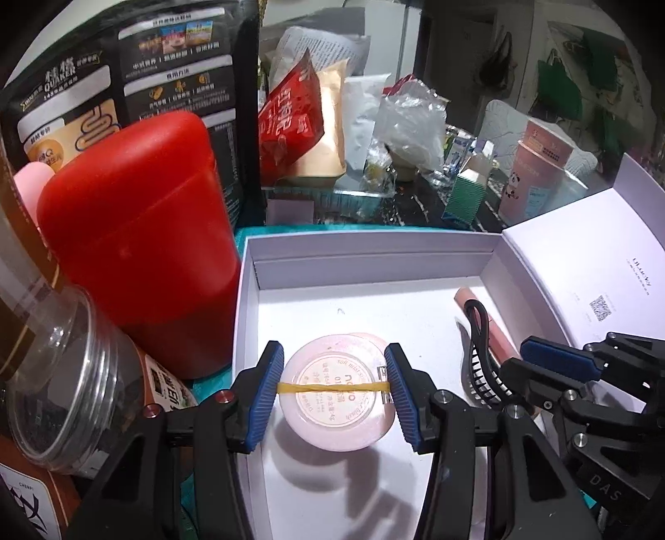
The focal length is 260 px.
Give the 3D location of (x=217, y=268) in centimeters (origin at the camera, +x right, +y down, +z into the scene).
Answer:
(-6.0, -0.7, 12.6)

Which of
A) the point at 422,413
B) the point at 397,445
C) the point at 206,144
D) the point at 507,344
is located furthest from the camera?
the point at 507,344

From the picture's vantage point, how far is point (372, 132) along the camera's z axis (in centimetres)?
24.0

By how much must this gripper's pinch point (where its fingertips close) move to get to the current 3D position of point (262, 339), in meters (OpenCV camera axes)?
(-0.050, 0.007, 0.047)

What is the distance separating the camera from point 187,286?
108mm

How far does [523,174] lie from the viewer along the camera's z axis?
27.1 centimetres

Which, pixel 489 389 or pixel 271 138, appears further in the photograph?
pixel 271 138

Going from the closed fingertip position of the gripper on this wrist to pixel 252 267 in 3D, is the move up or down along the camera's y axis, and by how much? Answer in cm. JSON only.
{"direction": "up", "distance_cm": 4.5}

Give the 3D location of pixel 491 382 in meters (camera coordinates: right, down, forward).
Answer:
(0.112, 0.071, 0.142)

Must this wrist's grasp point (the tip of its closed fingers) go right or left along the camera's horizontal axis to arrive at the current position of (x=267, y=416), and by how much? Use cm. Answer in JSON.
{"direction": "left", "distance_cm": 2.4}

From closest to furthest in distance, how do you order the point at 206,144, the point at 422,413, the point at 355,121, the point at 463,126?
the point at 422,413, the point at 206,144, the point at 355,121, the point at 463,126

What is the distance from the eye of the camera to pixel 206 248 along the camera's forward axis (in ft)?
0.371

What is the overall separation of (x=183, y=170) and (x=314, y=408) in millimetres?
112

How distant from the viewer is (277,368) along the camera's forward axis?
106mm

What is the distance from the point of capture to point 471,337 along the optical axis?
17.3 centimetres

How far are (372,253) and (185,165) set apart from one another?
145 millimetres

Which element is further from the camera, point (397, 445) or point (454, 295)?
point (454, 295)

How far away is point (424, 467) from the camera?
0.123 metres

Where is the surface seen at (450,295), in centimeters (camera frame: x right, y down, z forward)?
(11.0, 1.3, 21.7)

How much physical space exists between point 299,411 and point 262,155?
0.745 ft

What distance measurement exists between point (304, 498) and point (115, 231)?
0.538 feet

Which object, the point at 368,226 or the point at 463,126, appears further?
the point at 463,126

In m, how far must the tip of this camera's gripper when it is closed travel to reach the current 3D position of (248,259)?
0.079

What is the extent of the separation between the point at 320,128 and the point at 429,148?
14.7 cm

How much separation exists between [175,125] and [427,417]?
14.6cm

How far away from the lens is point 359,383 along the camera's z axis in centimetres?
10.5

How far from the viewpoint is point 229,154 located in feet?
0.596
